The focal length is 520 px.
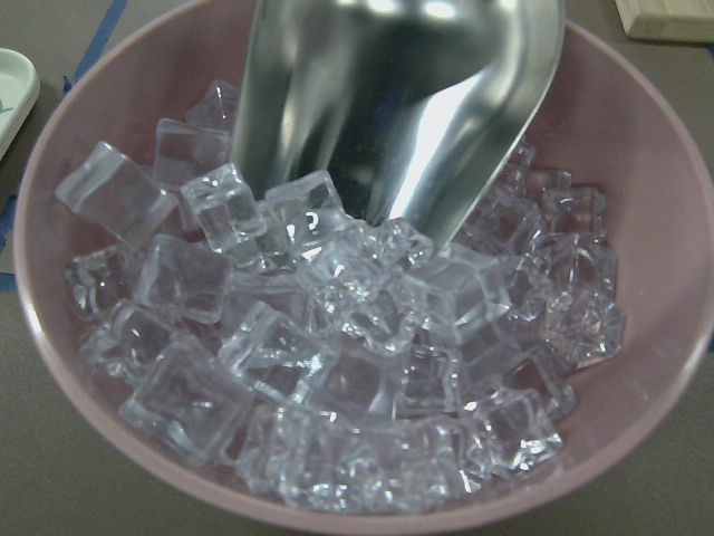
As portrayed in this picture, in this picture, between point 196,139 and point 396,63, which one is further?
point 196,139

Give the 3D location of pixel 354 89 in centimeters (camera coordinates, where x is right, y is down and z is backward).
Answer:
(-0.1, -6.3, -17.9)

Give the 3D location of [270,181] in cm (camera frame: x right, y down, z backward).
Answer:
(-3.1, -3.2, -18.5)

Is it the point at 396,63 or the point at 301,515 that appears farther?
the point at 396,63

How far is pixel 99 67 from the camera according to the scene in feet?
0.581

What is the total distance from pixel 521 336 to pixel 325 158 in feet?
0.303

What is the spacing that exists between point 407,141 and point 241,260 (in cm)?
7.0

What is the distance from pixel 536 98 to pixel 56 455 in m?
0.221

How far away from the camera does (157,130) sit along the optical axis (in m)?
0.200

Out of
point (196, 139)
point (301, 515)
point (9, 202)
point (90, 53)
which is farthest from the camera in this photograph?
point (90, 53)

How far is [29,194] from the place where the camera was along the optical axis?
0.154 m

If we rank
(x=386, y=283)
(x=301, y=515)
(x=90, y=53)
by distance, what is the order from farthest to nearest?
(x=90, y=53)
(x=386, y=283)
(x=301, y=515)

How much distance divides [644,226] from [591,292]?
2.8cm

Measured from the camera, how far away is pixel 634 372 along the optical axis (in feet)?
0.504

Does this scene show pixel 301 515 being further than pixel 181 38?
No

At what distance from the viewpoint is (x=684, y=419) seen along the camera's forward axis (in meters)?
0.217

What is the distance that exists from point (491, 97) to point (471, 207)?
0.037 m

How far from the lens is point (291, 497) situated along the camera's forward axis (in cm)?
13.0

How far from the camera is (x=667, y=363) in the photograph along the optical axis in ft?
0.460

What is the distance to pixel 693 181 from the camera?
0.521ft

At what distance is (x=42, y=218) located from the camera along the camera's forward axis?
0.157 meters

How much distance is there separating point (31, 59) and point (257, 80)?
0.227m

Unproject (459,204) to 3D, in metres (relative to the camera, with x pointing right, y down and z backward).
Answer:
(0.034, -0.022, -0.172)
